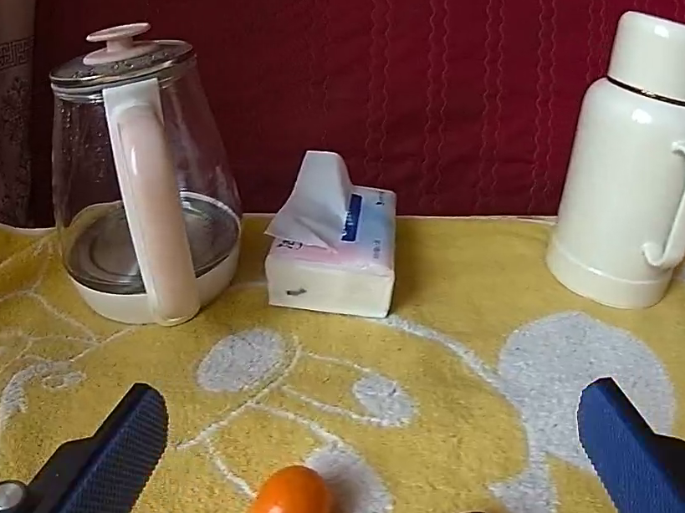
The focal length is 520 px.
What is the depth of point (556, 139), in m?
0.886
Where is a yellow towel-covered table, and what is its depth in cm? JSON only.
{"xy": [462, 290], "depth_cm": 42.3}
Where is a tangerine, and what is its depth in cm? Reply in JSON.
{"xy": [292, 505], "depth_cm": 20.9}
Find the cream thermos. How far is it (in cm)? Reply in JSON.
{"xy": [641, 165], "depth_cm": 35.8}
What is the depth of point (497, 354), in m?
0.350
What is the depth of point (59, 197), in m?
0.327
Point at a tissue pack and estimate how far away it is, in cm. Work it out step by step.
Position in the image: (332, 252)
Edge pixels: (268, 226), (394, 240)
Span in the image = √((394 - 268)² + (240 - 226)²) = 127 px
Real span ≈ 9.6 cm
Depth = focal length × real span / span in the image = 520 × 9.6 / 127 = 39.3 cm
